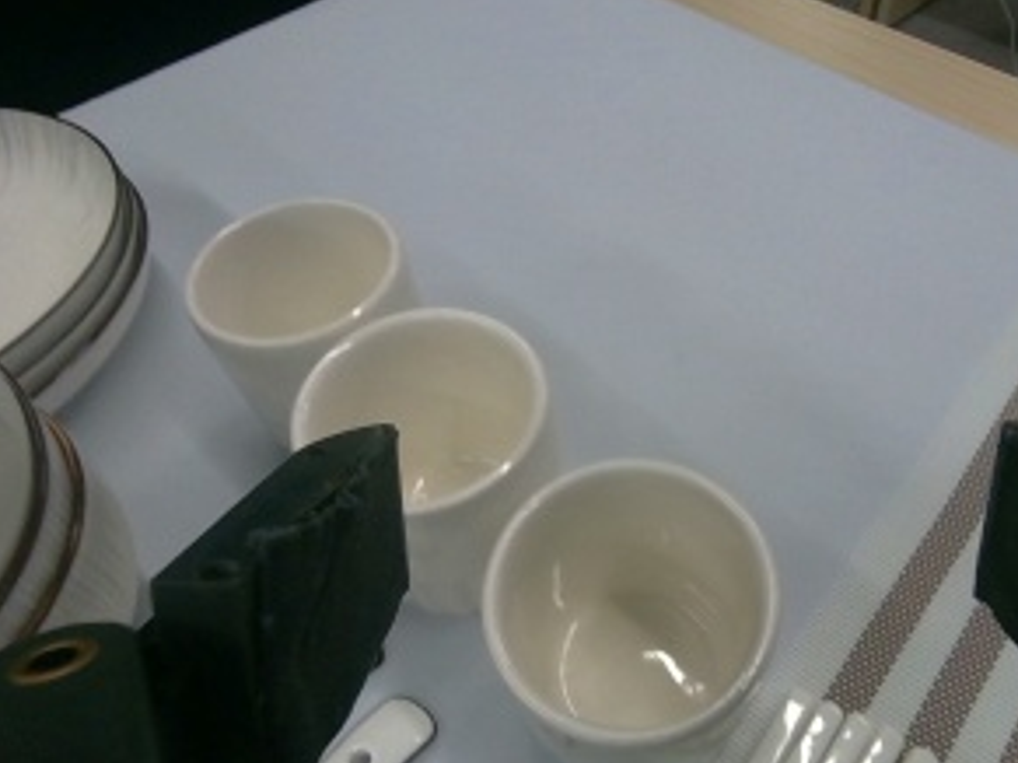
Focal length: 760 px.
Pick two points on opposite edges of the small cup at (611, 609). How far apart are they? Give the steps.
True size ≈ 6.0 cm
Edge pixels: (494, 551), (754, 681)
Apparent size = √((754 − 494)² + (681 − 551)²) = 291 px
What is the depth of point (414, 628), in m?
0.225
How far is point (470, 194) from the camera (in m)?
0.343
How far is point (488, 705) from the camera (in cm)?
21.2
